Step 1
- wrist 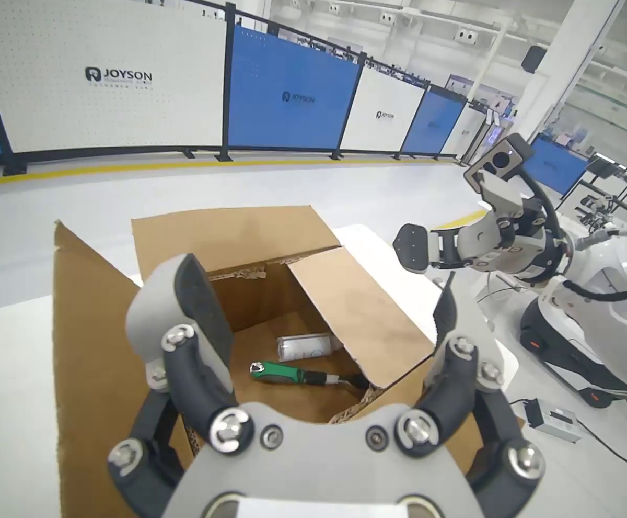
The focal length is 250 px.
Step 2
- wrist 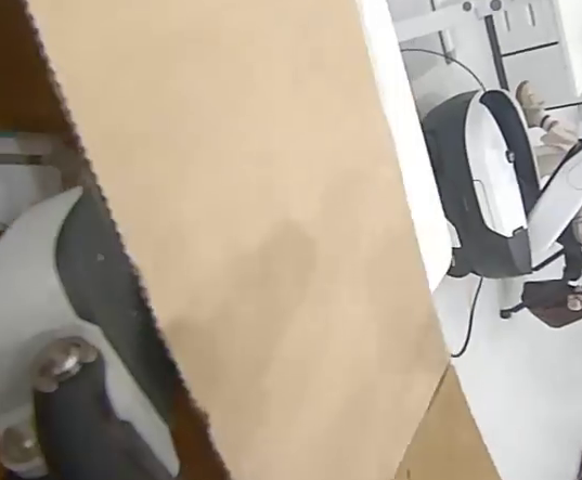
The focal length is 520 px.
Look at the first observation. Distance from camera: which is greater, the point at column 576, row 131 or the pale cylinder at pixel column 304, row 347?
The point at column 576, row 131.

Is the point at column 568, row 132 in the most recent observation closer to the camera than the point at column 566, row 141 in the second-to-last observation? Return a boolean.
True

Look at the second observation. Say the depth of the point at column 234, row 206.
13 centimeters.

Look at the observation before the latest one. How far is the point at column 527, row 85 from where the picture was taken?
438 centimeters.

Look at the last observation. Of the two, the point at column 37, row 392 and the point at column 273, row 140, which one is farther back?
The point at column 273, row 140.

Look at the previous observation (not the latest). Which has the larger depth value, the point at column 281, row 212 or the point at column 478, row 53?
The point at column 478, row 53.

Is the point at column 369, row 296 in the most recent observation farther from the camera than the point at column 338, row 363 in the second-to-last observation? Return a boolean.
False

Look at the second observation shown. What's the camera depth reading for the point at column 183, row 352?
11 centimeters.

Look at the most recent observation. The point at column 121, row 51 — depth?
11 centimeters.

